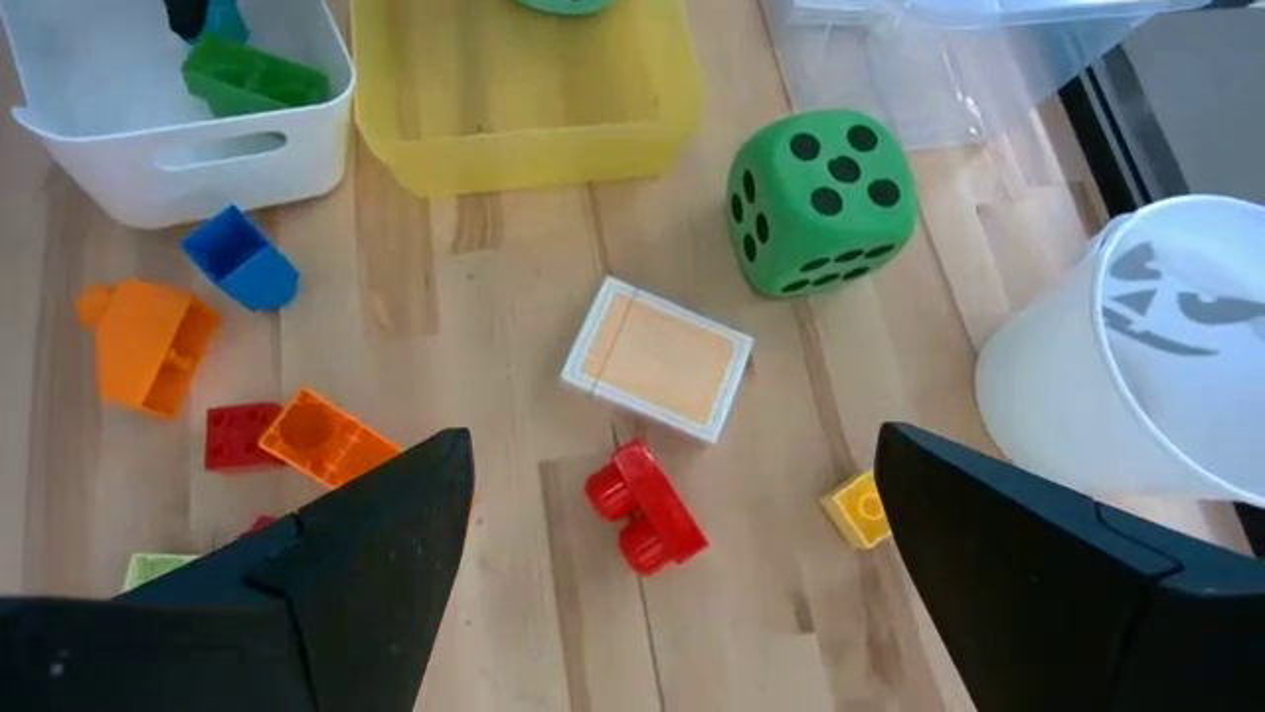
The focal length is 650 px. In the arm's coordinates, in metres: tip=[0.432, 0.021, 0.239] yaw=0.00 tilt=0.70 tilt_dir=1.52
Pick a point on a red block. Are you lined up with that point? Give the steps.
Red block: at (629, 491)
Spot straight below the gripper: (631, 539)
Error right in the picture ~ -0.002 m
Error up in the picture ~ 0.023 m
Picture right, in the arm's axes = (cos(yaw), sin(yaw)) = (cos(0.00), sin(0.00)) = (1.000, 0.000)
Picture up, in the arm's axes = (-sin(yaw), cos(yaw)) = (0.000, 1.000)
Move = error right * picture right + error up * picture up = -0.002 * (1.000, 0.000) + 0.023 * (0.000, 1.000) = (-0.002, 0.023) m
New position = tip + move = (0.432, 0.021) + (-0.002, 0.023) = (0.430, 0.044) m
Length of the move = sqrt((-0.002)**2 + 0.023**2) = 0.023 m
Lined up (within 0.02 m)? 0.023 >= 0.02, so no
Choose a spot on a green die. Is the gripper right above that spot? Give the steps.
Green die: at (823, 198)
Spot straight below the gripper: (631, 539)
Error right in the picture ~ 0.093 m
Error up in the picture ~ 0.161 m
Picture right, in the arm's axes = (cos(yaw), sin(yaw)) = (cos(0.00), sin(0.00)) = (1.000, 0.000)
Picture up, in the arm's axes = (-sin(yaw), cos(yaw)) = (0.000, 1.000)
Move = error right * picture right + error up * picture up = 0.093 * (1.000, 0.000) + 0.161 * (0.000, 1.000) = (0.093, 0.161) m
New position = tip + move = (0.432, 0.021) + (0.093, 0.161) = (0.525, 0.182) m
Length of the move = sqrt(0.093**2 + 0.161**2) = 0.186 m
Lined up (within 0.02 m)? 0.186 >= 0.02, so no
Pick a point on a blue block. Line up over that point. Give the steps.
Blue block: at (230, 250)
Spot straight below the gripper: (631, 539)
Error right in the picture ~ -0.205 m
Error up in the picture ~ 0.136 m
Picture right, in the arm's axes = (cos(yaw), sin(yaw)) = (cos(0.00), sin(0.00)) = (1.000, 0.000)
Picture up, in the arm's axes = (-sin(yaw), cos(yaw)) = (0.000, 1.000)
Move = error right * picture right + error up * picture up = -0.205 * (1.000, 0.000) + 0.136 * (0.000, 1.000) = (-0.205, 0.136) m
New position = tip + move = (0.432, 0.021) + (-0.205, 0.136) = (0.227, 0.157) m
Length of the move = sqrt((-0.205)**2 + 0.136**2) = 0.246 m
Lined up to begin with (within 0.02 m)? 0.246 >= 0.02, so no
